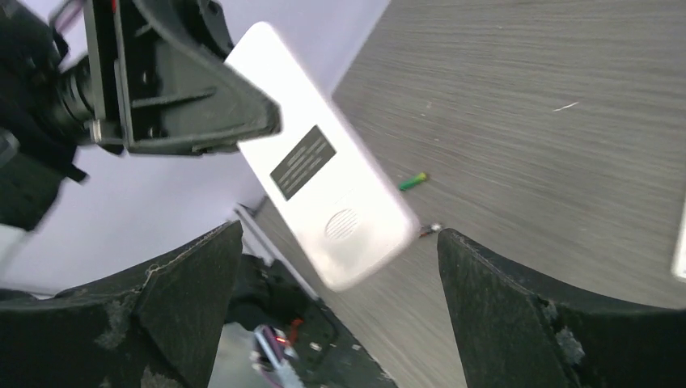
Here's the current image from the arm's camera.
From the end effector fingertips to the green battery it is 0.352 metres.
